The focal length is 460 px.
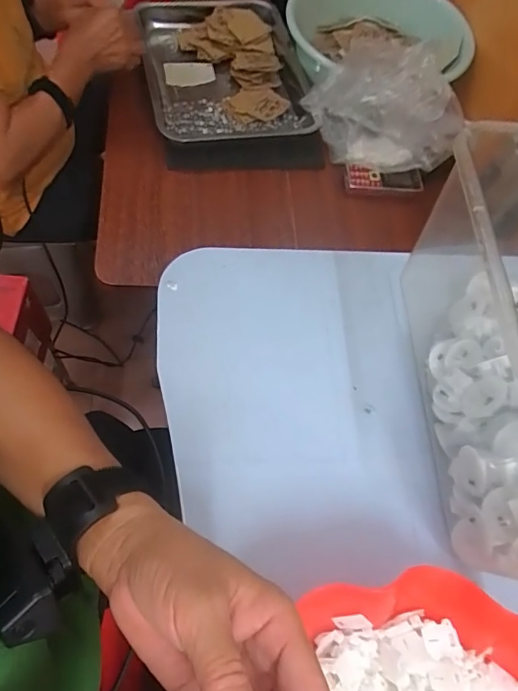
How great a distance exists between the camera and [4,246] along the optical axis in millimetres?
878

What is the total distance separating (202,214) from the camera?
0.689 m

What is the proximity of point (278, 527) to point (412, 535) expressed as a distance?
0.101m

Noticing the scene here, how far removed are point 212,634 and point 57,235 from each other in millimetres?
881

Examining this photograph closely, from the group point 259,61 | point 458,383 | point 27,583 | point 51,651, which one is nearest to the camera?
point 27,583

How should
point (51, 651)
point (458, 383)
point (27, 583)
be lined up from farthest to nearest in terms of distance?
point (458, 383) > point (51, 651) > point (27, 583)

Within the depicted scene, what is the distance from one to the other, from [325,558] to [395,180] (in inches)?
24.93

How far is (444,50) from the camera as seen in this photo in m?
0.903

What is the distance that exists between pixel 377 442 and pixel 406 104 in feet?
1.522

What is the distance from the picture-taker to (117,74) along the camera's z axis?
76.2cm

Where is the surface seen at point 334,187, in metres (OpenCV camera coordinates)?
(0.116, -0.252, 0.800)

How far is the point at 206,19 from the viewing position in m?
0.871

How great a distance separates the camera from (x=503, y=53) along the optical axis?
1.025m

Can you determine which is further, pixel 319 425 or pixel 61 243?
pixel 61 243

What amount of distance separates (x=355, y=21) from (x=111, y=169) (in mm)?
545

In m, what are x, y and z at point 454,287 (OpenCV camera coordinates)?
(0.176, -0.050, 0.456)

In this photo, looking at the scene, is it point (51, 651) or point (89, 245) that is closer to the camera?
point (51, 651)

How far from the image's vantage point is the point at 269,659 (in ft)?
0.661

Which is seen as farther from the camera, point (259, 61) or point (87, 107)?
point (259, 61)

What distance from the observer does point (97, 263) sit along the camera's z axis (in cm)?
62.3

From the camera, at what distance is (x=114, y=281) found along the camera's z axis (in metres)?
0.606

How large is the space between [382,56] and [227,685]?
2.414 feet

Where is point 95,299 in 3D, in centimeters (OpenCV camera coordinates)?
(-39.2, -10.5, 107.3)
